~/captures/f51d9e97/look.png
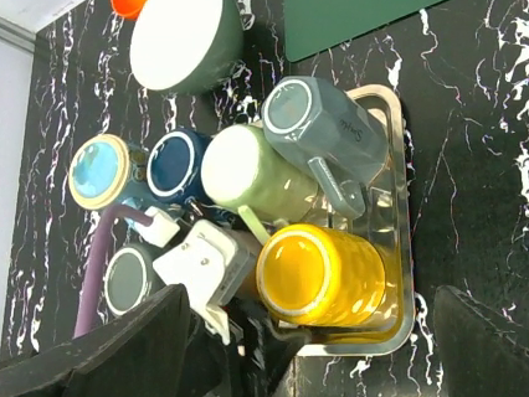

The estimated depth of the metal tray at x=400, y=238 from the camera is 17in.
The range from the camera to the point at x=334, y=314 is 15in.
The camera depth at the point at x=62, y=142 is 33in.
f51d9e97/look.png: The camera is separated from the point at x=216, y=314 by 12in.
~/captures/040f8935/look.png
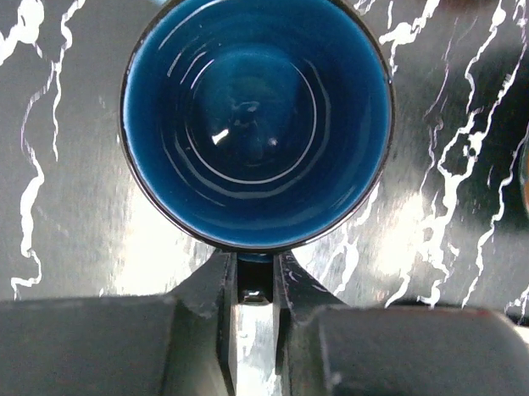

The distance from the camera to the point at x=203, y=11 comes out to 4in.
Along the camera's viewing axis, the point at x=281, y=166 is 6in out.
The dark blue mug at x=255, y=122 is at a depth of 6in.
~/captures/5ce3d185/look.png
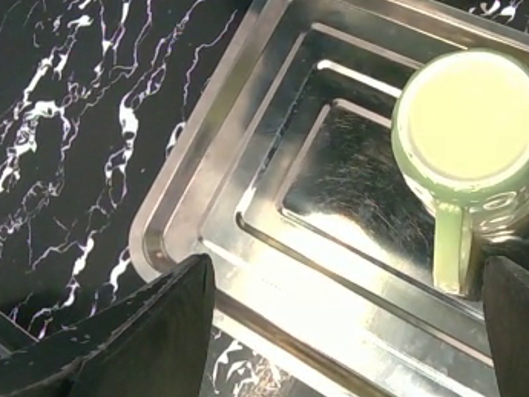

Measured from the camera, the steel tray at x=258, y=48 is 17in away.
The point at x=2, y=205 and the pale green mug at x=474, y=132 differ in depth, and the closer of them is the pale green mug at x=474, y=132.
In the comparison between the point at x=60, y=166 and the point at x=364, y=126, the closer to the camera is the point at x=364, y=126.
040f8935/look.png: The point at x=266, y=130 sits 6in from the camera.
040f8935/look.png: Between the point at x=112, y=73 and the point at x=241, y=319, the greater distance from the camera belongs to the point at x=241, y=319.
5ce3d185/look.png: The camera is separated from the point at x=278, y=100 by 17in.
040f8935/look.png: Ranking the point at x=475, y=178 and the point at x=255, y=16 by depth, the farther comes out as the point at x=475, y=178.
